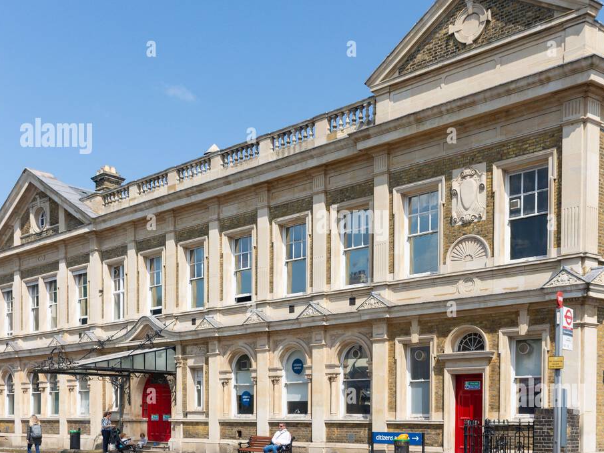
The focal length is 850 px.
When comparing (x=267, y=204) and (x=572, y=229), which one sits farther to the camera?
(x=267, y=204)

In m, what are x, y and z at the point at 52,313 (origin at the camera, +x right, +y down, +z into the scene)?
(-11.68, 4.08, 40.62)

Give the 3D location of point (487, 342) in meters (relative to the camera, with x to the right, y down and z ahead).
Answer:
(4.66, 2.92, 21.15)

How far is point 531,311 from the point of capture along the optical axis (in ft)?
66.3

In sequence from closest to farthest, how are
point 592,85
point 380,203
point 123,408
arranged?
point 592,85 < point 380,203 < point 123,408

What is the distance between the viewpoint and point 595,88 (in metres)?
19.6

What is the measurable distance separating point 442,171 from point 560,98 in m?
4.04

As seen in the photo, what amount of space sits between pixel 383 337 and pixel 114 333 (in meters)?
15.6

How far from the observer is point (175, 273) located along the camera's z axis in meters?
32.5

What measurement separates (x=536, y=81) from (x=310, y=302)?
33.0 feet

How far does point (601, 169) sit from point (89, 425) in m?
24.8

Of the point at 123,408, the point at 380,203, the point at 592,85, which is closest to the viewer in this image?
the point at 592,85

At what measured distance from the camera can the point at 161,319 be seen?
3290 cm

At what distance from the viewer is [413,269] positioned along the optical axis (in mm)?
23799

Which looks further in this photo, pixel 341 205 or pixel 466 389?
pixel 341 205

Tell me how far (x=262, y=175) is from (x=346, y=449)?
369 inches

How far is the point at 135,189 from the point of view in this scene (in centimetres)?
3582

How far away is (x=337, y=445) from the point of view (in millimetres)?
25066

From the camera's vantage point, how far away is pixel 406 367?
76.9 feet

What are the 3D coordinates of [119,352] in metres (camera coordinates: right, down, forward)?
(-7.34, 5.08, 34.63)

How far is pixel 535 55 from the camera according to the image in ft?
68.0

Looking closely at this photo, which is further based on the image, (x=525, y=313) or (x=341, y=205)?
(x=341, y=205)

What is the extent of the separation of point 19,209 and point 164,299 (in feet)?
44.9
